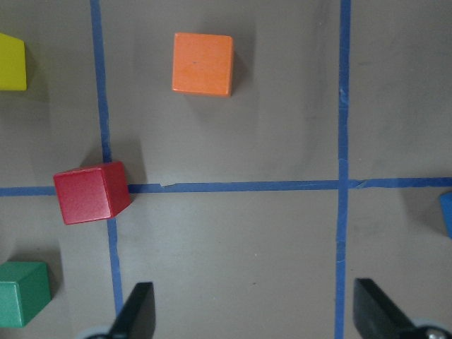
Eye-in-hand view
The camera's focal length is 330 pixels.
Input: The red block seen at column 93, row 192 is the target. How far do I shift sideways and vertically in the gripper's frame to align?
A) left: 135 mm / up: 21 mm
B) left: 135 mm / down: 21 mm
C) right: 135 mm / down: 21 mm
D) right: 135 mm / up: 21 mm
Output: A
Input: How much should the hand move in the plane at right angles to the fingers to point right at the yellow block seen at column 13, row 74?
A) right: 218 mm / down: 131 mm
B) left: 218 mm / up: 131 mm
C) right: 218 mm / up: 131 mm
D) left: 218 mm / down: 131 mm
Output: B
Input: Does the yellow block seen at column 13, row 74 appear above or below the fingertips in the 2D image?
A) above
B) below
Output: A
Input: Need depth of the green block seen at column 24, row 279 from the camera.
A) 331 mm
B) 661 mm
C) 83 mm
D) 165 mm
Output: A
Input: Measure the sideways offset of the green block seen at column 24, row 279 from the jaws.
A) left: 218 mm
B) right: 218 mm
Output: A
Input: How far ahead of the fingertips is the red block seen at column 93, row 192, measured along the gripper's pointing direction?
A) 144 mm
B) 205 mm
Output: A
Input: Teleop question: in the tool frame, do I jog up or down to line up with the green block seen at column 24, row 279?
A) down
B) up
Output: A
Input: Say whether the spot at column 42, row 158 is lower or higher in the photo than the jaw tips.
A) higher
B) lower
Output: A
